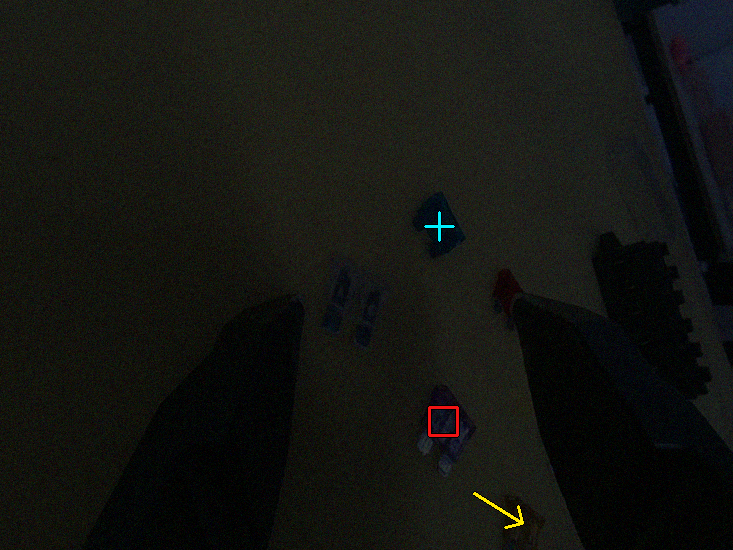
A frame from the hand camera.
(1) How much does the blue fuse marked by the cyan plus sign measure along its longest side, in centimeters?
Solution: 1.7
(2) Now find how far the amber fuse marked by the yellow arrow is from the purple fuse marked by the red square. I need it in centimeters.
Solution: 4.7
